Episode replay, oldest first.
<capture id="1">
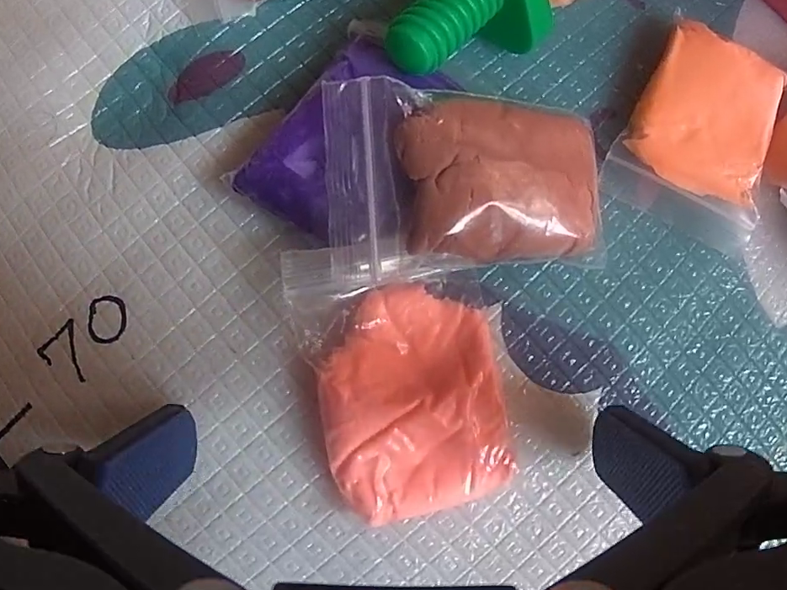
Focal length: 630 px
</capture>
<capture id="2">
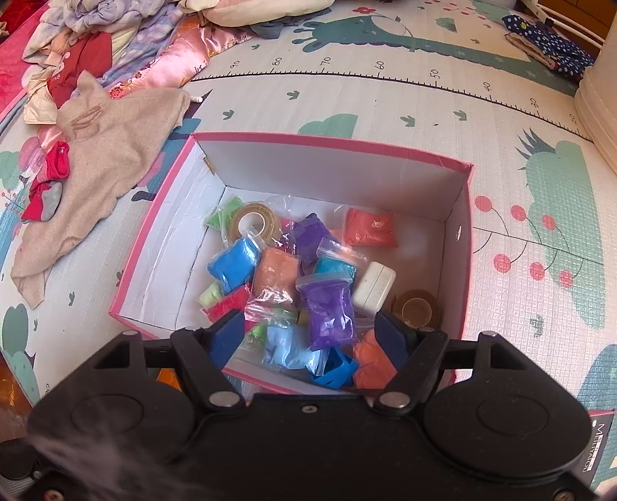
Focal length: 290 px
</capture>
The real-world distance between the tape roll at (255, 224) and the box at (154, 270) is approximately 11.7 cm.
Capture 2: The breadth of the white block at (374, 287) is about 2.7 cm.
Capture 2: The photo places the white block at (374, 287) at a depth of 24.2 cm.
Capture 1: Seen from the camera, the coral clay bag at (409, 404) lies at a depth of 14.2 cm.
